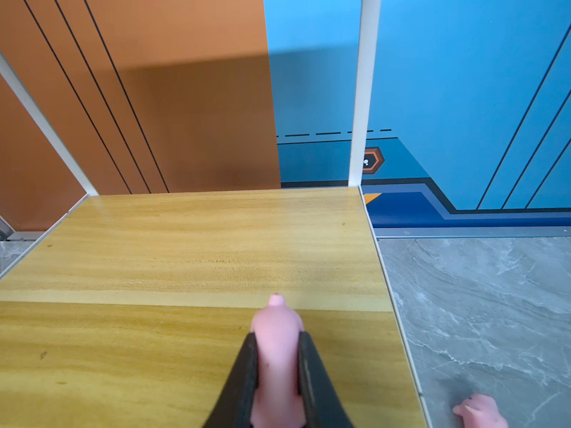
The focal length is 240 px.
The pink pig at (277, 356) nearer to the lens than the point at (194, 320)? yes
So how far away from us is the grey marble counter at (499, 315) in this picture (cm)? 30.1 centimetres
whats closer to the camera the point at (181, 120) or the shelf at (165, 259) the shelf at (165, 259)
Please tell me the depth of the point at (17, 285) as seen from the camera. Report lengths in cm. 17.7 centimetres
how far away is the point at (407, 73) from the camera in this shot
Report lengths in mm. 292 millimetres
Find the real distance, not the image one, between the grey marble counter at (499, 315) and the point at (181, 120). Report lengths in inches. 18.7 inches
